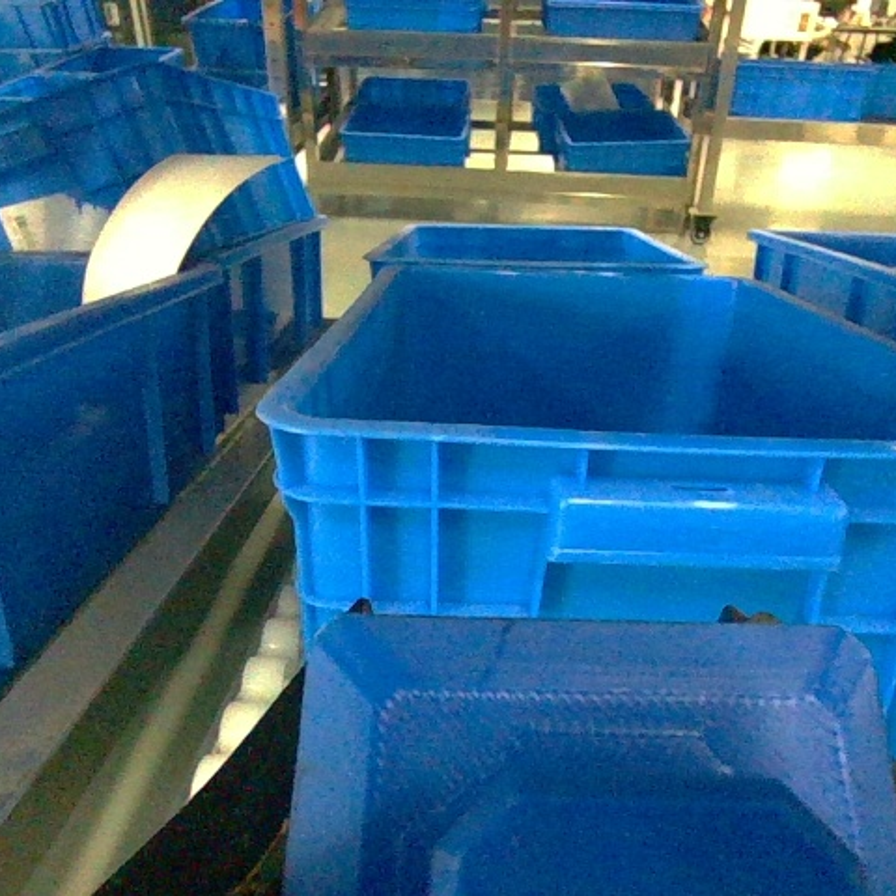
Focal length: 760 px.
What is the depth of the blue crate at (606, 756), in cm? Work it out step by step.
Actual span ≈ 4.8 cm
Edges: (299, 756), (885, 756)
Span in the image = 885 − 299 = 586 px
Depth = focal length × actual span ÷ span in the image = 760 × 4.8 ÷ 586 = 6.2 cm
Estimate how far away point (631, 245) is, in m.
0.991
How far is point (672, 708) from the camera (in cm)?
6.2
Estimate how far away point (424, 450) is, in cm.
26.3
